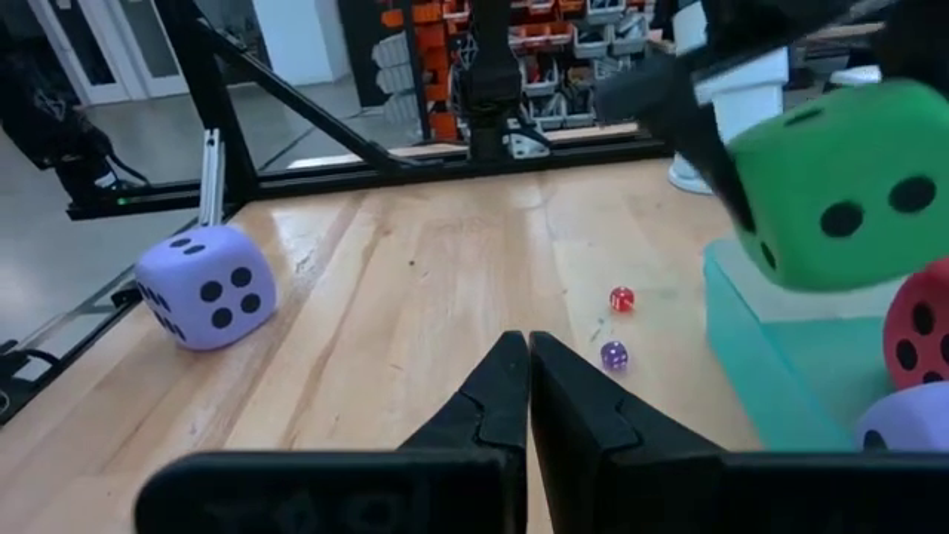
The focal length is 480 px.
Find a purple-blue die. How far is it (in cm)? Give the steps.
Position in the image: (202, 272)
Opposite edges: (181, 232), (235, 340)
Apparent size = √((235 - 181)² + (340 - 232)²) = 121 px
True size ≈ 10.1 cm
Distance from the camera = focal length × true size / apparent size = 480 × 10.1 / 121 = 40.1 cm
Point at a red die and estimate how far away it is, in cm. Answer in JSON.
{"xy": [917, 316], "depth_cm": 23.7}
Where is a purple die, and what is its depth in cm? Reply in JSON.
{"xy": [905, 423], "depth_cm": 17.0}
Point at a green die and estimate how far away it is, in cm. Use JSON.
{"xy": [841, 163], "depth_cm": 20.3}
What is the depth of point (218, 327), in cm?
38.5
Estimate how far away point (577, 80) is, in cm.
210.2
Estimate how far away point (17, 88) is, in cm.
59.3
